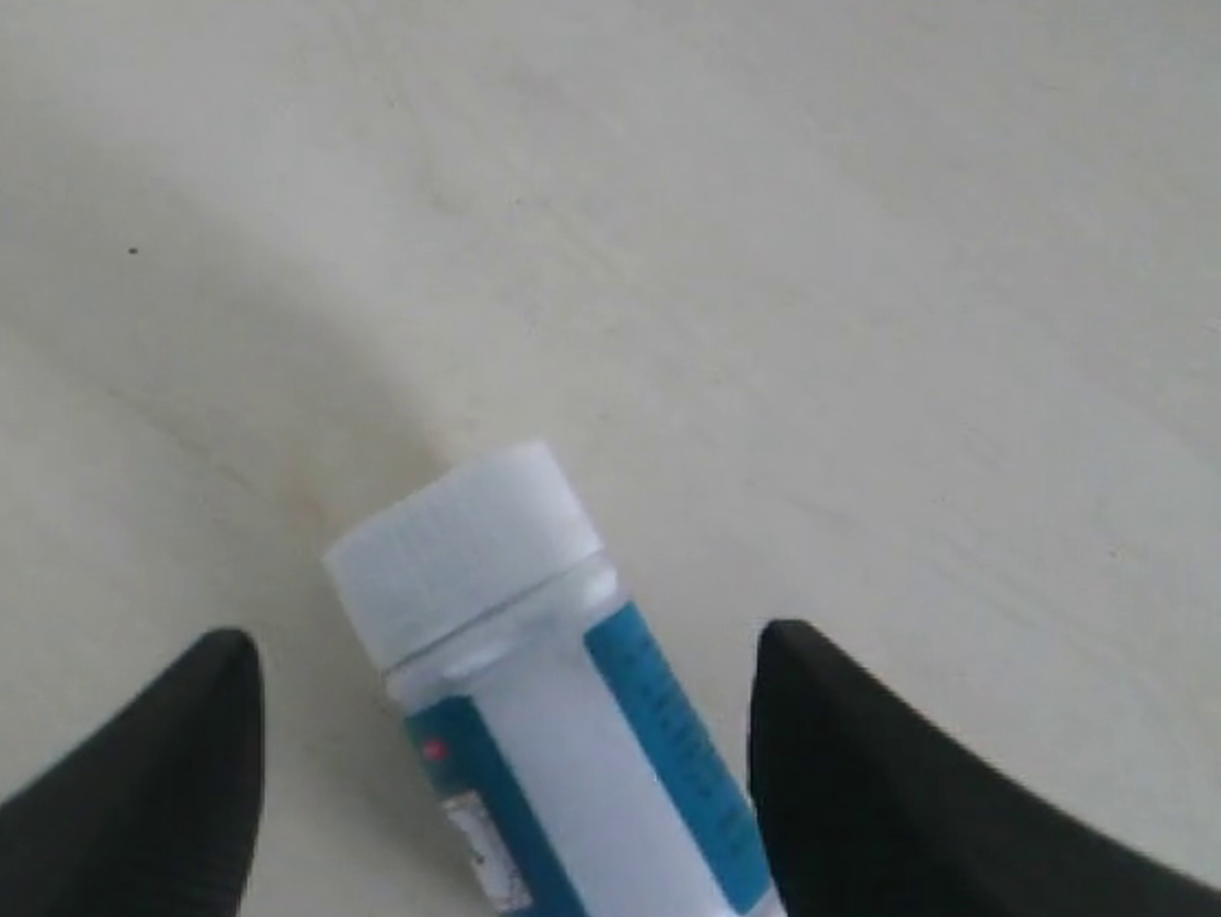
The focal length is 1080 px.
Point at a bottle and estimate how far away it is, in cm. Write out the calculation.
Pixel: (554, 743)
Opposite edges: (445, 810), (680, 683)
Size in the image = √((680 - 445)² + (810 - 683)²) = 267 px
Physical size ≈ 3.2 cm
Distance = focal length × physical size / size in the image = 1080 × 3.2 / 267 = 12.9 cm
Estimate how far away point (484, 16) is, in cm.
19.9
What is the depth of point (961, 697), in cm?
18.0
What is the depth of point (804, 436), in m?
0.19
